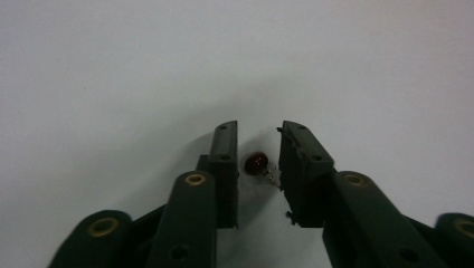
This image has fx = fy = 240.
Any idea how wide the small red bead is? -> 11 mm
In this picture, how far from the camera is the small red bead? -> 114 mm
